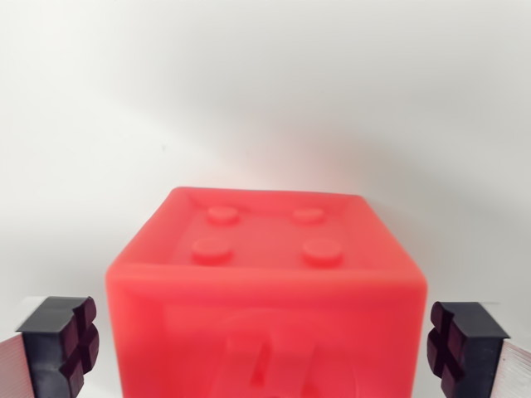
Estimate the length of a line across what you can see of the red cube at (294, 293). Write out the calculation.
Actual size ≈ 5.3 cm
Edges: (108, 293), (425, 293)
Size in the image = 425 − 108 = 317 px
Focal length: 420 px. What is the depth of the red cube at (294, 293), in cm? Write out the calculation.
Depth = focal length × actual size / size in the image = 420 × 5.3 / 317 = 7.0 cm
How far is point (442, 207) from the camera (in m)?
0.116
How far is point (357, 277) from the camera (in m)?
0.073
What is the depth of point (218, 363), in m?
0.077
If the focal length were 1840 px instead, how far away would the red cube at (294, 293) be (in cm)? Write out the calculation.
Depth = focal length × actual size / size in the image = 1840 × 5.3 / 317 = 30.8 cm
